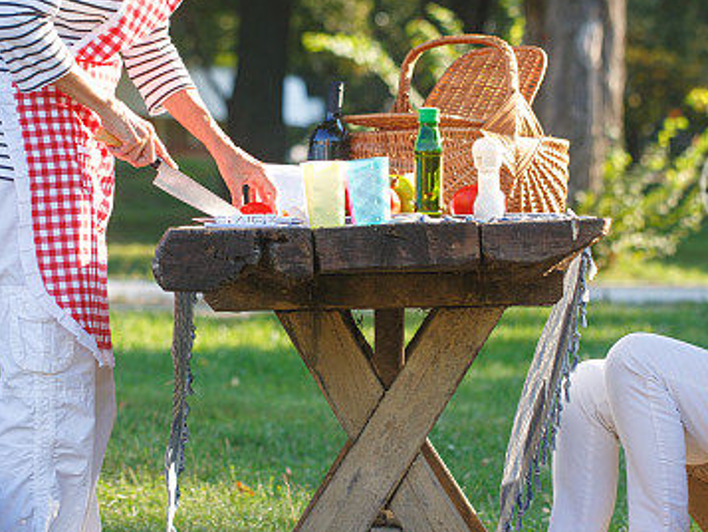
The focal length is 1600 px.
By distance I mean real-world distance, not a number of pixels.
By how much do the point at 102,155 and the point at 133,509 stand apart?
2.13 metres

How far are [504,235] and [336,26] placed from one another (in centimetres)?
2469

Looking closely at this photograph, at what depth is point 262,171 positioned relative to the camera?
3.97m

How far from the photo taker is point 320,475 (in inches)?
252

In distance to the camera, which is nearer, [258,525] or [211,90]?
[258,525]

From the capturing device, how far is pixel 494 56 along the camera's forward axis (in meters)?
4.84

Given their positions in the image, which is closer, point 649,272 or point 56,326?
point 56,326

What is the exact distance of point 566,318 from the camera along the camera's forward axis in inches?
149

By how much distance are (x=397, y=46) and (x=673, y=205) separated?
413 inches

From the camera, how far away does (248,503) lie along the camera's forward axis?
590 cm

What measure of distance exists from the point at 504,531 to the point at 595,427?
0.41 m

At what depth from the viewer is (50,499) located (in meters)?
3.84

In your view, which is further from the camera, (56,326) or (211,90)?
(211,90)

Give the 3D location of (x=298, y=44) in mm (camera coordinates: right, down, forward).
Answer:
(-1035, -4119, 29592)

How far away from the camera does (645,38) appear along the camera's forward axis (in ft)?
107

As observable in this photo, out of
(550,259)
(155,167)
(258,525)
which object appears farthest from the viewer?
(258,525)

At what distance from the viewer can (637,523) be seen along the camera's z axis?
386 cm

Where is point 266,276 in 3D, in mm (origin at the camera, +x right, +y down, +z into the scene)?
(-196, 24, 3589)

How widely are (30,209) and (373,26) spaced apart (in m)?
24.4

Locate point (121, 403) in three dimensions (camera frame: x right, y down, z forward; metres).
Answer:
(-1.13, 0.67, 7.79)

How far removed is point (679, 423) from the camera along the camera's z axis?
12.5 feet

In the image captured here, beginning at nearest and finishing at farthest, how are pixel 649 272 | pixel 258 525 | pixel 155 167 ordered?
pixel 155 167
pixel 258 525
pixel 649 272

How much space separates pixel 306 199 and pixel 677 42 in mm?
30408
